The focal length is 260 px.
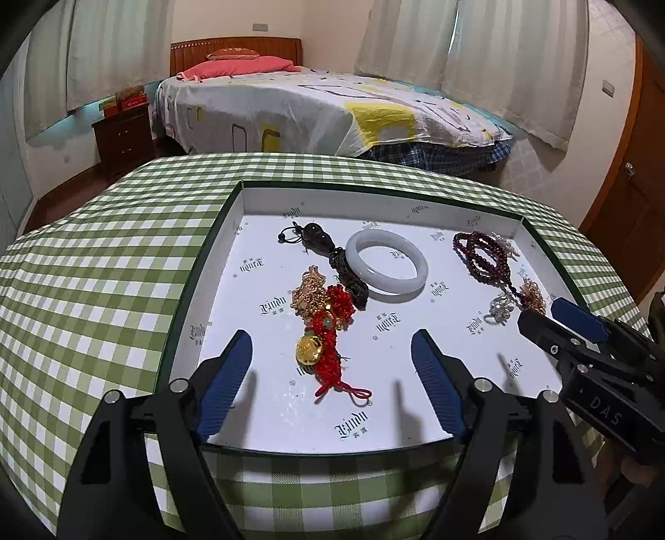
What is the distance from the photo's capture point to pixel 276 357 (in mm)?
141

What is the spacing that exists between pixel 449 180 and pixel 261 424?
0.462 m

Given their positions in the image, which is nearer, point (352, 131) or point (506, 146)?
point (352, 131)

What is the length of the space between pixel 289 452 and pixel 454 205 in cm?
25.9

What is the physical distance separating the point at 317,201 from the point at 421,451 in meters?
0.215

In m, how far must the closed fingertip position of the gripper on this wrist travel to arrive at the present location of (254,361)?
0.049

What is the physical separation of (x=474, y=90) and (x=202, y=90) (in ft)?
5.010

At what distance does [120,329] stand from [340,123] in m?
0.442

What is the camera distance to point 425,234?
0.802 feet

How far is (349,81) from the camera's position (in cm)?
100.3

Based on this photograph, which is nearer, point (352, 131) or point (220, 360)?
point (220, 360)

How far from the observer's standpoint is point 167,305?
0.154m

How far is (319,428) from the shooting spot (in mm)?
114

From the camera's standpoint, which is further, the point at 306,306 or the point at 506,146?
the point at 506,146

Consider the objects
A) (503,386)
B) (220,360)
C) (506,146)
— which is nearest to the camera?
(220,360)

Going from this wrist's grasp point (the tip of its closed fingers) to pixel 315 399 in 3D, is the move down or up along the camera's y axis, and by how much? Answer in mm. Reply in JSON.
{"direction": "down", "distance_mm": 36}

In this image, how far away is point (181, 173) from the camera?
0.335m

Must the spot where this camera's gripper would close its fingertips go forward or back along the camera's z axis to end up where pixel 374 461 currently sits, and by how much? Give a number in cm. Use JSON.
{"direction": "back", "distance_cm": 2.7}

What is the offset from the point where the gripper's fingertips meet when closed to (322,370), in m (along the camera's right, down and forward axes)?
(-0.005, 0.021, 0.001)

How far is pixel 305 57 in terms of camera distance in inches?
78.28

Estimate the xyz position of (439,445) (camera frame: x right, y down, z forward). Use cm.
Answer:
(6.0, 10.0, 11.0)

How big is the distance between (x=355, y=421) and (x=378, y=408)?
0.049 feet

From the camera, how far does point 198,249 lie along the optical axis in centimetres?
19.8

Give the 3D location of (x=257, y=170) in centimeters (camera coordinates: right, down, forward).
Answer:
(-11.0, -14.3, 34.7)

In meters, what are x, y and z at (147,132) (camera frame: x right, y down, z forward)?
(-1.350, -0.992, 1.303)

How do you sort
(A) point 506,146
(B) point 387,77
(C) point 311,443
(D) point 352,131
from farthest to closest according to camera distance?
(B) point 387,77 → (A) point 506,146 → (D) point 352,131 → (C) point 311,443

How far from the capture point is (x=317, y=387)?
13.1cm
